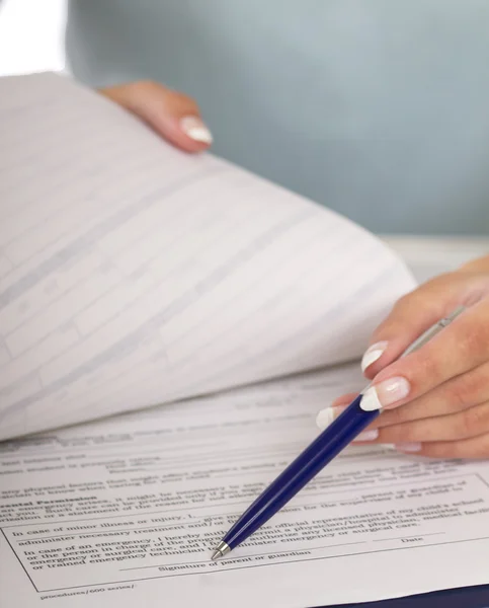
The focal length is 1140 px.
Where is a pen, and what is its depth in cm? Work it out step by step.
Position in the image: (313, 458)
Endpoints: (216, 557), (461, 306)
Apparent size = √((461 - 216)² + (557 - 306)²) = 351 px
Real size ≈ 11.5 cm
Depth = focal length × real size / apparent size = 1140 × 11.5 / 351 = 37.4 cm
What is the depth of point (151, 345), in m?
0.429
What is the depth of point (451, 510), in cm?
38.1
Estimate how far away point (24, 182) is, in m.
0.436
